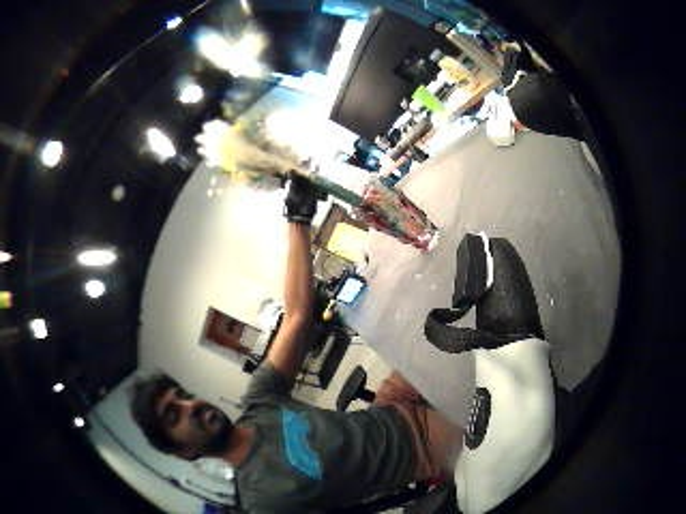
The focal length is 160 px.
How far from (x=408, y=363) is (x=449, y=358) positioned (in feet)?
0.304

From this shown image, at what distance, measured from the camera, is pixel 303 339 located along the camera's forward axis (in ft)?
1.382

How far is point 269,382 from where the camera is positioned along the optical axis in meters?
0.345

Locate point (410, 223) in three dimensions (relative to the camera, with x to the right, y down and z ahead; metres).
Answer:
(0.179, -0.101, 0.347)

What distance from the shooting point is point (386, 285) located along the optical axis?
0.514m

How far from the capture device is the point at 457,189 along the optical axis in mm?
357

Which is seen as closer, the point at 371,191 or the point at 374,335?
the point at 371,191

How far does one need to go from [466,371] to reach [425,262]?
0.278m

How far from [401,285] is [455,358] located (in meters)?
0.256

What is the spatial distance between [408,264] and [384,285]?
0.109 metres

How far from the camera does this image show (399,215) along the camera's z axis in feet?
1.097

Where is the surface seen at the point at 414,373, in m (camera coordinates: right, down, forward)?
(0.157, 0.200, 0.258)

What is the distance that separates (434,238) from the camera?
37.8cm

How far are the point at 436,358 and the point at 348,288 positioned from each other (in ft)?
1.498

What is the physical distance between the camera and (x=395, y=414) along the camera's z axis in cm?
34.7

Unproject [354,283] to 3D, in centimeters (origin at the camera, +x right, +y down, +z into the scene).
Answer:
(9.4, 6.3, 66.4)

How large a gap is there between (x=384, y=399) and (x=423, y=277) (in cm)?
42.4

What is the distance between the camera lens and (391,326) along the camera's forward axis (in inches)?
15.71

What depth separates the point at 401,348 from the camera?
32.6cm
